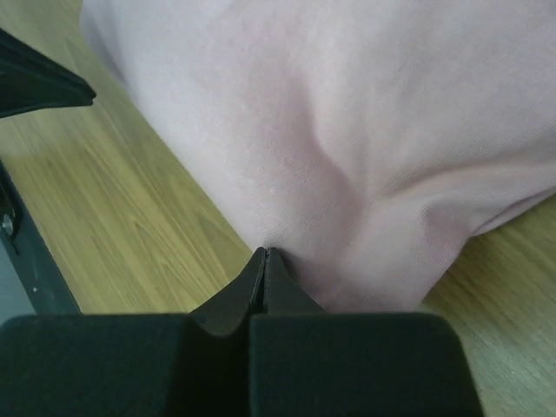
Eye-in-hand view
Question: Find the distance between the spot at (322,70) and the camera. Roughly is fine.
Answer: 15 centimetres

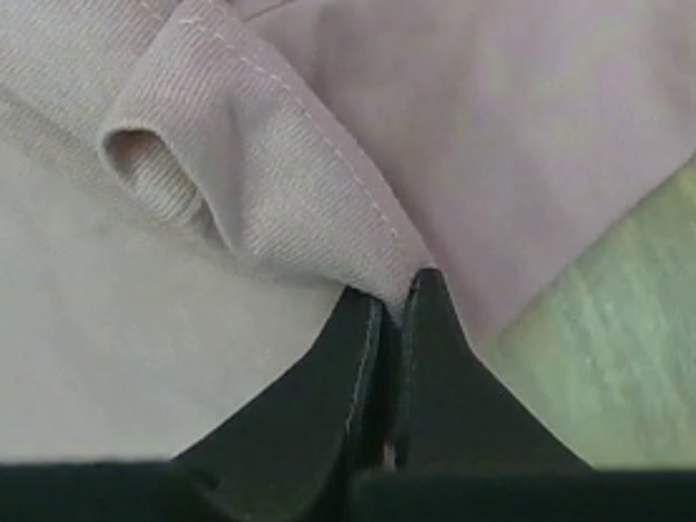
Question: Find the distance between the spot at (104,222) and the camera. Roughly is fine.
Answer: 19 centimetres

